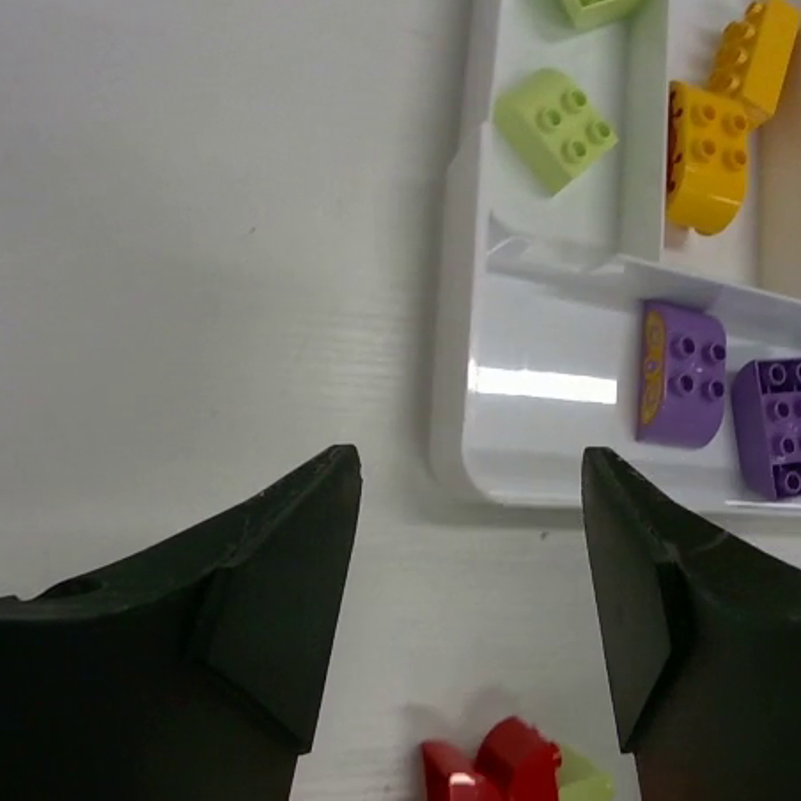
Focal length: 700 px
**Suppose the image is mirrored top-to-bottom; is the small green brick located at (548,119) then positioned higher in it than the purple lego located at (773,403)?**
No.

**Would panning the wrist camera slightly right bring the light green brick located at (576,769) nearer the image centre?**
Yes.

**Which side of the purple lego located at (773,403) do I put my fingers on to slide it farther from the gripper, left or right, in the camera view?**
Left.

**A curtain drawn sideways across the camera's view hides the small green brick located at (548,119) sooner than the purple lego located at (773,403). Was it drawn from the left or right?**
Left.

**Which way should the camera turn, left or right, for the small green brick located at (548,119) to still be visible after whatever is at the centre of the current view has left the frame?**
Right.

